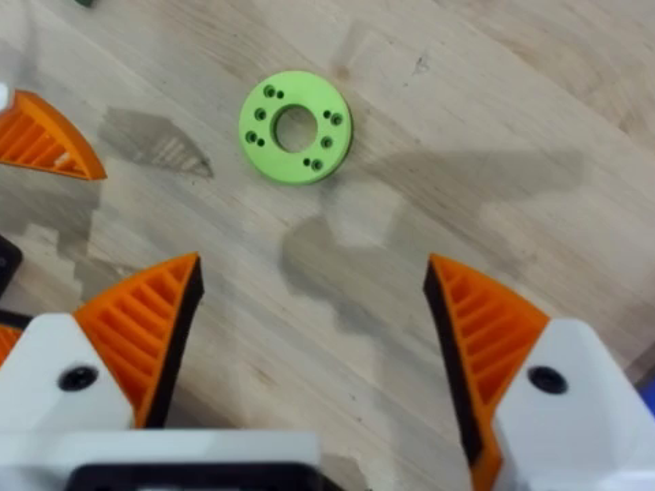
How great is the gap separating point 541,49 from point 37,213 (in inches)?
17.57

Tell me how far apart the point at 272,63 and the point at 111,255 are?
0.222 m

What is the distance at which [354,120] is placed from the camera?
0.407m

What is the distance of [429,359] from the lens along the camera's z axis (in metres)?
0.438

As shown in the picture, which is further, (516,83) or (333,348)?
(333,348)

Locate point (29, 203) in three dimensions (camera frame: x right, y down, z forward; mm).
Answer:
(-271, -38, 439)

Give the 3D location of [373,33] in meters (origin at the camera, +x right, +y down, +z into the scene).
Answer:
(0.036, -0.168, 0.394)

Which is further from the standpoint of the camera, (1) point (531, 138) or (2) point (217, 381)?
(2) point (217, 381)

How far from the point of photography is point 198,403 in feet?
1.513

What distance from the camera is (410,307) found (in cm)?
43.1

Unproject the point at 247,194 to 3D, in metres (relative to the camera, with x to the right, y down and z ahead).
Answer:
(-0.069, -0.044, 0.423)

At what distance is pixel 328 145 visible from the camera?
1.310 feet

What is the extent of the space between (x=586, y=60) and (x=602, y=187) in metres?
0.098

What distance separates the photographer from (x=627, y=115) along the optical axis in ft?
1.290

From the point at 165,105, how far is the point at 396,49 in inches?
7.70

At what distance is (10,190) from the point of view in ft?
1.437

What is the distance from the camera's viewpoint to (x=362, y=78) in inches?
15.77

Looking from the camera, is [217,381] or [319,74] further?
[217,381]

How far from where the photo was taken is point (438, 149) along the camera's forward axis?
406 mm

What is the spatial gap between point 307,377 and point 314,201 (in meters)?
0.158

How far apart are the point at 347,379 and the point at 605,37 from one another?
34.1 centimetres
